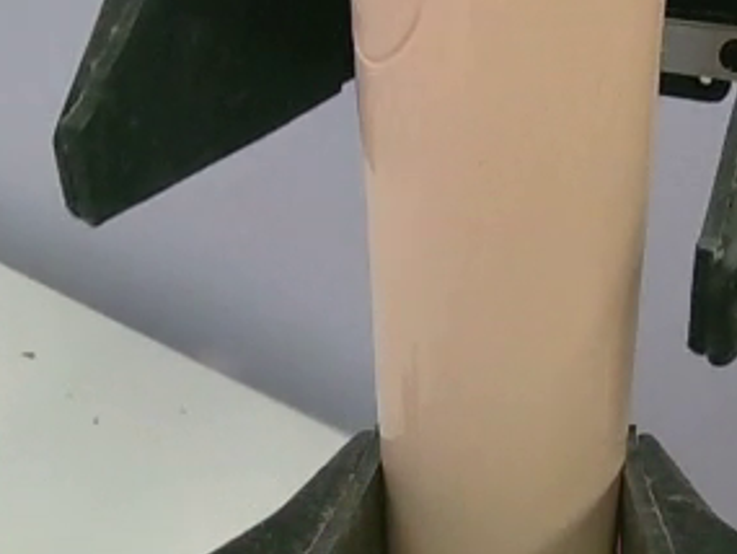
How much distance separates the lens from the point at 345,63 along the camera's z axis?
0.186 metres

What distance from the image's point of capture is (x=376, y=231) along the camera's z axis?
0.116 meters

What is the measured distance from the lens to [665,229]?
616 millimetres

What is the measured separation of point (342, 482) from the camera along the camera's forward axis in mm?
122

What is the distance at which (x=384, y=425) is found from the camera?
0.418 feet

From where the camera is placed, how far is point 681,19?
0.579ft

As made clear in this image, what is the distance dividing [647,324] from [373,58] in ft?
1.897

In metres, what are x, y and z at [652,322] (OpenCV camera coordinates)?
(0.188, 0.030, 0.650)

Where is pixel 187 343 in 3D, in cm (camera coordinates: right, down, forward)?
(-13.4, 5.1, 80.4)

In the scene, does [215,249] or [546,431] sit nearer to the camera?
[546,431]

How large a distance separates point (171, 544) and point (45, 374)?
0.157m

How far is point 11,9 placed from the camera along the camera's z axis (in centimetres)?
71.9

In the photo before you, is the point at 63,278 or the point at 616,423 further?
the point at 63,278

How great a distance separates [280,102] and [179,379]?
0.587 m

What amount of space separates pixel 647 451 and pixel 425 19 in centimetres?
6.3

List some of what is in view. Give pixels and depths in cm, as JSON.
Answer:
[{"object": "microphone", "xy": [508, 89], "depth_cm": 10.0}]

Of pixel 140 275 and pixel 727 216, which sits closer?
pixel 727 216

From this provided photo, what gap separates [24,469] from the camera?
647mm
